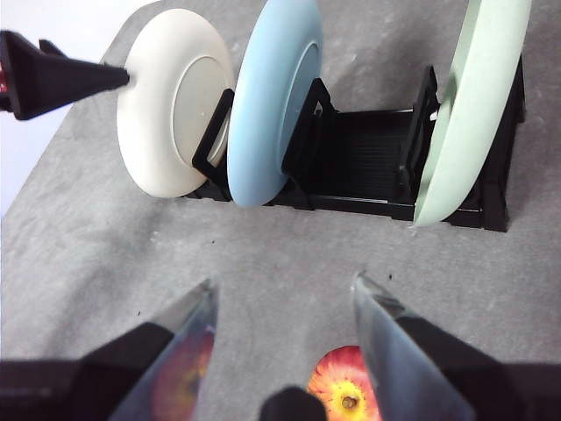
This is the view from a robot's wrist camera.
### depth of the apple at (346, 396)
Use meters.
Approximately 0.262 meters.

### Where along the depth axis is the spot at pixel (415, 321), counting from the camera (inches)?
Roughly 3.9 inches.

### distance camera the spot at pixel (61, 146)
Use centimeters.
79.5 centimeters from the camera.

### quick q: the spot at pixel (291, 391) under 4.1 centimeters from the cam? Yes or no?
no

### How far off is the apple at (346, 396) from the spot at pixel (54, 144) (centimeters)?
It's about 80.1 centimeters.

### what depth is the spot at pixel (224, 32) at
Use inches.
The spot at pixel (224, 32) sits about 27.0 inches away.

